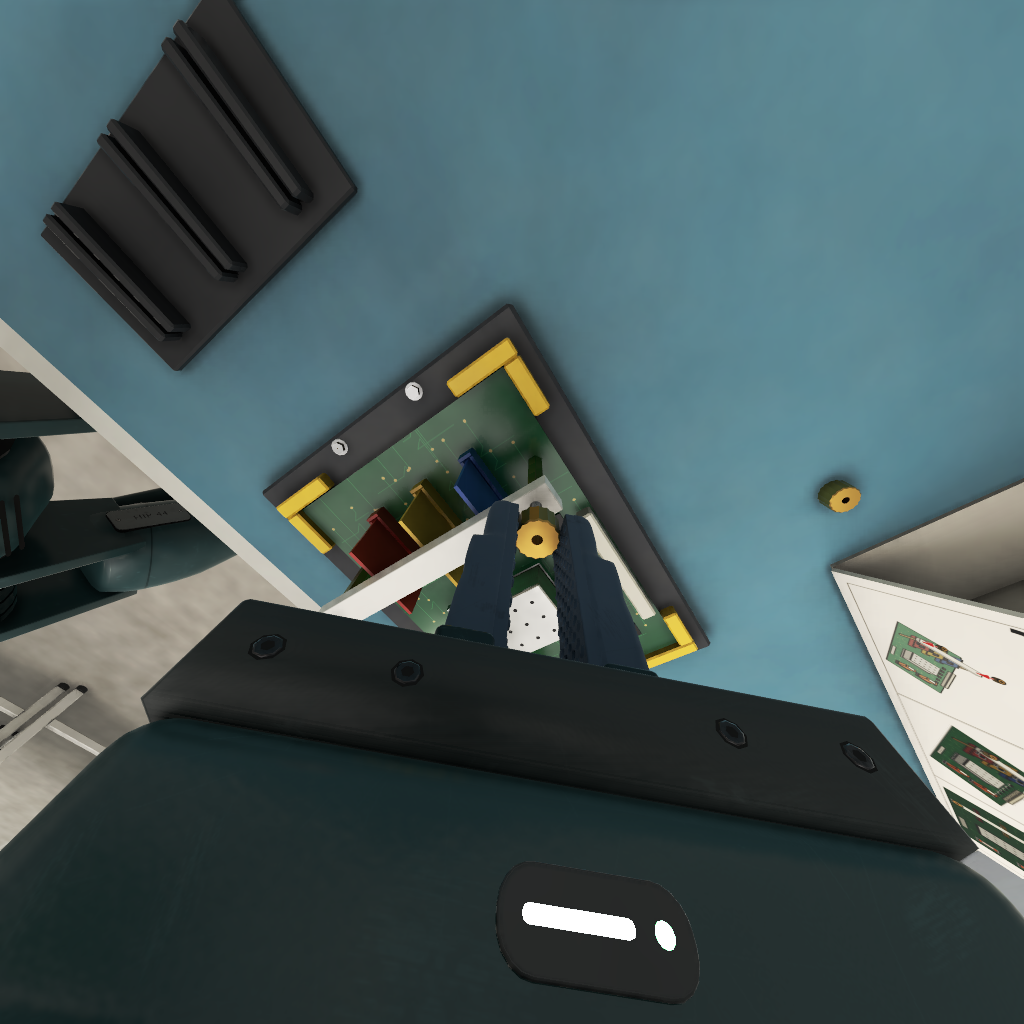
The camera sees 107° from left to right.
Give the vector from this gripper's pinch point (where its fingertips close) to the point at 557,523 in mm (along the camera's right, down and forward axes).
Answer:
(8, -3, -5)

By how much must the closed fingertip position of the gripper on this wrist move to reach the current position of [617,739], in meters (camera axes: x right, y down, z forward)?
(0.005, 0.025, -0.099)

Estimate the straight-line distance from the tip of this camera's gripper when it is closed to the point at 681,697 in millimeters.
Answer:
94

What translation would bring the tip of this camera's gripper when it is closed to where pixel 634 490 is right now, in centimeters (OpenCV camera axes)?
(7.0, -2.1, 9.6)

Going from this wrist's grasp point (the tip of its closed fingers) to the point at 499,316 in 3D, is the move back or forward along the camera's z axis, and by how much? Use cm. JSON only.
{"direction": "forward", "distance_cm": 4.3}

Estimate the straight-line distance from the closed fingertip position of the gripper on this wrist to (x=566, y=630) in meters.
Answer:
0.053

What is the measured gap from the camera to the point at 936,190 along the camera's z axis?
174 millimetres

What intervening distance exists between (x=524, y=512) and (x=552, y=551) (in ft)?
0.061

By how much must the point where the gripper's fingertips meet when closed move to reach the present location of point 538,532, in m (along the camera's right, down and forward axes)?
(0.000, 0.001, -0.010)

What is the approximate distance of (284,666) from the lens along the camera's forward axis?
0.053 meters

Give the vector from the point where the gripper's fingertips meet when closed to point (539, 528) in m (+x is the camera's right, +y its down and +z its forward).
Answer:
(0.000, -0.001, -0.011)

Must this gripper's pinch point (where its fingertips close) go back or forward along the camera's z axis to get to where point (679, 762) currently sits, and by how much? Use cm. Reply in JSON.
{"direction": "back", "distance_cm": 10.0}

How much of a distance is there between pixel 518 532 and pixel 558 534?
0.049 ft

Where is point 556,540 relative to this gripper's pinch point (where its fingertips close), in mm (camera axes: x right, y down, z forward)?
(7, 4, -9)

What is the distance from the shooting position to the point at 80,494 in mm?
1277

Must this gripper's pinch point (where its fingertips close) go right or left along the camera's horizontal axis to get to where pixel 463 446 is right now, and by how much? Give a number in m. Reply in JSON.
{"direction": "left", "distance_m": 0.039}

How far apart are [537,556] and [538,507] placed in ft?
0.063

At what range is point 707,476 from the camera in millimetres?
242

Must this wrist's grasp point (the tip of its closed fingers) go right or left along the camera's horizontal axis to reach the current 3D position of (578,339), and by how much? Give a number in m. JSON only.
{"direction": "right", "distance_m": 0.027}

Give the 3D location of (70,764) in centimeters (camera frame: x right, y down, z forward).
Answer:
(-240.5, 137.6, 206.4)
